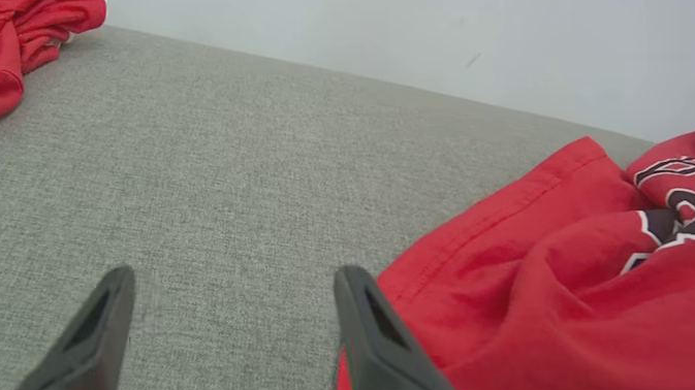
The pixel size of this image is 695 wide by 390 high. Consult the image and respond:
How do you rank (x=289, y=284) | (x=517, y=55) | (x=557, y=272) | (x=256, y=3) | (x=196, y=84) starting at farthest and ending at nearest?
(x=517, y=55) > (x=256, y=3) > (x=196, y=84) > (x=557, y=272) > (x=289, y=284)

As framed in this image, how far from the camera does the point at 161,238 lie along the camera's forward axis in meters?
0.192

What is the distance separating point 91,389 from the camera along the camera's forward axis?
7.2cm

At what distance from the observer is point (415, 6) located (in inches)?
23.50

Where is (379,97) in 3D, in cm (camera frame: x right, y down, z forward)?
(2.1, -7.1, 39.2)

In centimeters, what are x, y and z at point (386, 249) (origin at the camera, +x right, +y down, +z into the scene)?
(1.6, 2.4, 23.1)

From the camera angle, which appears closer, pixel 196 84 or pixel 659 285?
pixel 659 285

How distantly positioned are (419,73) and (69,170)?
494 mm

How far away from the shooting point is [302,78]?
385 mm

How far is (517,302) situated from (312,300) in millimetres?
70

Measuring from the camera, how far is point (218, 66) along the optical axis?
1.167ft

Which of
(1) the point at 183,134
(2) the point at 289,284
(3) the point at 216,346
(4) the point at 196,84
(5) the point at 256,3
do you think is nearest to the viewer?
(3) the point at 216,346

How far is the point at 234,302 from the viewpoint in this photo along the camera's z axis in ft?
0.591

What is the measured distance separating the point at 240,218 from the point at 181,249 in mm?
34

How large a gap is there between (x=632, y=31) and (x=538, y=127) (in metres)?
0.300

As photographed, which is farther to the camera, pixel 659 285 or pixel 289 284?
pixel 659 285

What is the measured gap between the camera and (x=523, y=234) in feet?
0.858

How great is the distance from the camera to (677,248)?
0.817 feet

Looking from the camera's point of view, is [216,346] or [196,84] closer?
[216,346]

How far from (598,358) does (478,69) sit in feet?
1.671

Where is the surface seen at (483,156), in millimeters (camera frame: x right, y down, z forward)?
(81, -23, 343)

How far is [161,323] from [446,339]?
9.7 cm

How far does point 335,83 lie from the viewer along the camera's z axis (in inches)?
15.62
